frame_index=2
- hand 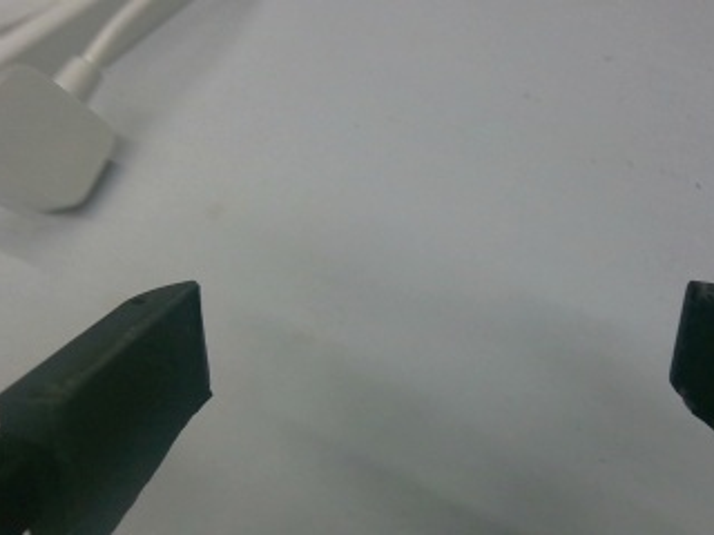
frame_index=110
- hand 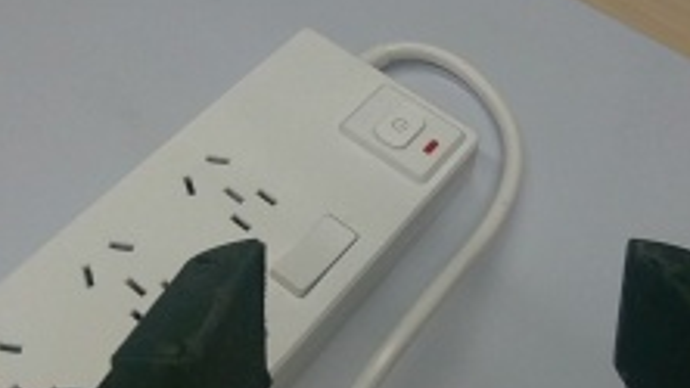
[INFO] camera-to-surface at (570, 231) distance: 25.5 cm
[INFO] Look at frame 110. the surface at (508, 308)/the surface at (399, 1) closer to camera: the surface at (508, 308)
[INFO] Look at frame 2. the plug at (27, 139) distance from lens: 15.4 cm
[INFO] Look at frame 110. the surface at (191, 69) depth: 29.8 cm
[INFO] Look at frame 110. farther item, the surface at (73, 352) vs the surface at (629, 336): the surface at (73, 352)
